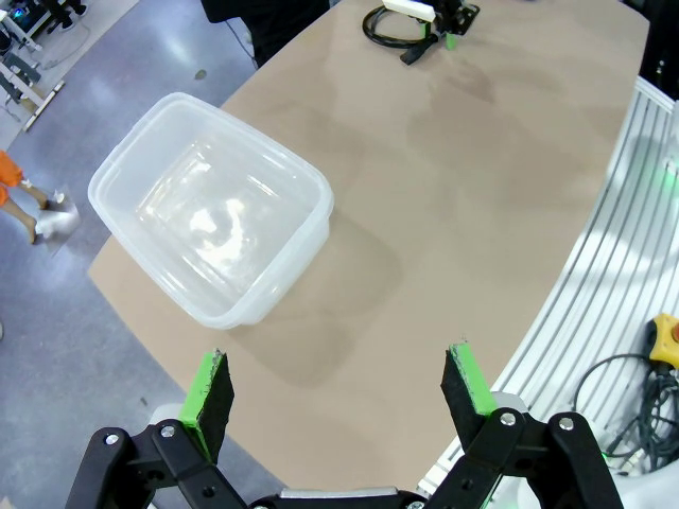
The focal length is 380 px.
The spot at [192, 247] or the spot at [651, 87], which one's closer?
=> the spot at [192, 247]
Of the spot at [321, 404] and the spot at [428, 183], which lies nearer to the camera?
=> the spot at [321, 404]
Say the depth of the spot at [453, 168].
=> about 517 millimetres
